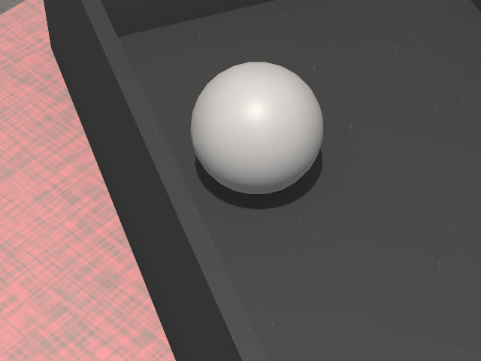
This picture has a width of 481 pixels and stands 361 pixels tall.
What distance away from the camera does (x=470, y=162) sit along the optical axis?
0.598 metres

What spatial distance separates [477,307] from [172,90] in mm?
214

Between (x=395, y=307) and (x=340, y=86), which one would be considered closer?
(x=395, y=307)

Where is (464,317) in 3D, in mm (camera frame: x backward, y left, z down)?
(-529, -105, 64)

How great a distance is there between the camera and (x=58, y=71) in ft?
2.145

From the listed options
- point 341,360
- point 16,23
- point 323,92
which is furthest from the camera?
point 16,23

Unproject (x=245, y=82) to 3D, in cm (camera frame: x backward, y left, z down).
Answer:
(-54.4, -0.2, -4.7)

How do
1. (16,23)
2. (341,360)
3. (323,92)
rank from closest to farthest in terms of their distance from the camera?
(341,360), (323,92), (16,23)

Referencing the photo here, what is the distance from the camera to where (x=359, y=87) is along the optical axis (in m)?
0.639

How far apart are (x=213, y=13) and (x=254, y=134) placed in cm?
16.9

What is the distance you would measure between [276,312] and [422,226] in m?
0.091

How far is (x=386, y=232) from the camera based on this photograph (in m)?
0.565

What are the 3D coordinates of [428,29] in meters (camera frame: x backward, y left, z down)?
(-0.674, -0.112, -0.090)

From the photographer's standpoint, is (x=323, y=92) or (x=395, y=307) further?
(x=323, y=92)

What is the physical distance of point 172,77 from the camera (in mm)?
645

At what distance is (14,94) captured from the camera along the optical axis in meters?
0.640

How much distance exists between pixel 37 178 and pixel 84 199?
0.100 feet

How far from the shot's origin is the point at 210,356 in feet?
1.406

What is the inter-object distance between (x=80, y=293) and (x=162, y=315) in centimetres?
4.9

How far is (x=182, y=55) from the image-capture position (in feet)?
2.160

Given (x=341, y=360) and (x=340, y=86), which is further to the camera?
(x=340, y=86)

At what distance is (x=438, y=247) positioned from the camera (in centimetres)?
55.8

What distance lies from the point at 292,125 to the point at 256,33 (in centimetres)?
14.6
